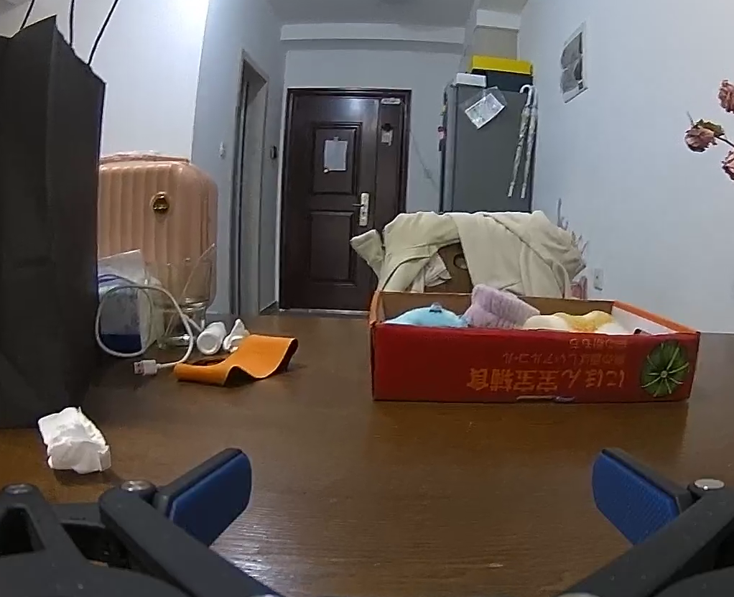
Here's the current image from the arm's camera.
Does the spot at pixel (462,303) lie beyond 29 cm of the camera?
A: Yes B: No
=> A
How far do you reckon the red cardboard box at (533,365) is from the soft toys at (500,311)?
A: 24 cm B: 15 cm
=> B
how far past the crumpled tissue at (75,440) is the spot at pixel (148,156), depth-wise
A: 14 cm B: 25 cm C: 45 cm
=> C
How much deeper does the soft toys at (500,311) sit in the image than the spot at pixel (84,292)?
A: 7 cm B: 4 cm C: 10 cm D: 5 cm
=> C
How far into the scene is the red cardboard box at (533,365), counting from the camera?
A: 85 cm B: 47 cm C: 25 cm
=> B
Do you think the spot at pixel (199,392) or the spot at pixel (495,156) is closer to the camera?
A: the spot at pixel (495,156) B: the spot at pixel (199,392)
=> B
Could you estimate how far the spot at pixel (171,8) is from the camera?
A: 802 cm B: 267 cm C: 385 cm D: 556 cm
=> B
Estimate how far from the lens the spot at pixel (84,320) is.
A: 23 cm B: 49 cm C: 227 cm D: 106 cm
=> B
